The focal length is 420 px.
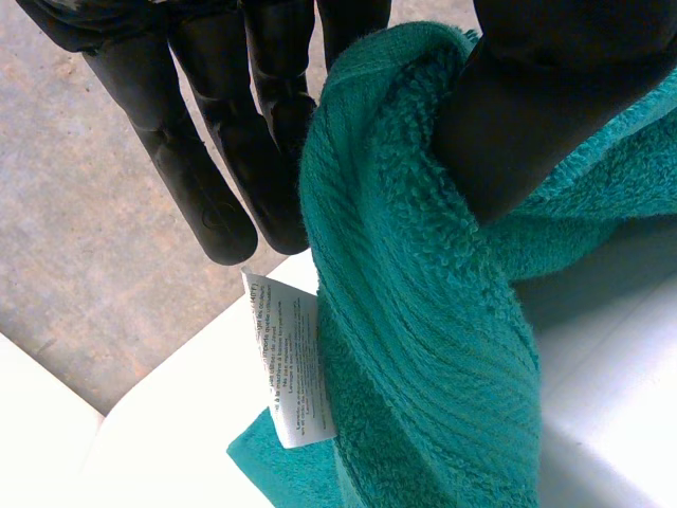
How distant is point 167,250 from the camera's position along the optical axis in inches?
25.56

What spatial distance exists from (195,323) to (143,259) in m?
0.131

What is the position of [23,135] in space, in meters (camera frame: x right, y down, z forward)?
(-0.435, -0.168, 0.567)

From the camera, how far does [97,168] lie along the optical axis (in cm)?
60.0

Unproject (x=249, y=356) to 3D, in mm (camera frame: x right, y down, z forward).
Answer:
(-107, 117, 492)

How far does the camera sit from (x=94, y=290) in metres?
0.629

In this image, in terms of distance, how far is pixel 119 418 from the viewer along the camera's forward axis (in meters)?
0.596

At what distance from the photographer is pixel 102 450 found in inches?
21.23

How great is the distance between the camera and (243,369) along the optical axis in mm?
469

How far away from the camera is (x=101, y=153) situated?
0.598 meters

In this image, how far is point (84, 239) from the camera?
612mm

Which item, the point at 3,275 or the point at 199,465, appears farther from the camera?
the point at 3,275

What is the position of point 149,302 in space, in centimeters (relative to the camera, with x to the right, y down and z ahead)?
(-30.1, 7.1, 65.5)

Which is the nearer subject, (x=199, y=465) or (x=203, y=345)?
(x=199, y=465)

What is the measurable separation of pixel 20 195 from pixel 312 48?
480 millimetres

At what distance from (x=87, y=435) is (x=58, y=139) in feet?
1.378

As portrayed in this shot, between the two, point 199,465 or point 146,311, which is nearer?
point 199,465

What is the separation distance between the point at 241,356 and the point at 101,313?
285 millimetres

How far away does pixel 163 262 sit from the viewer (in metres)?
0.651

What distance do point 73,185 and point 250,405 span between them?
0.434 metres

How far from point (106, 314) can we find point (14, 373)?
0.133 metres
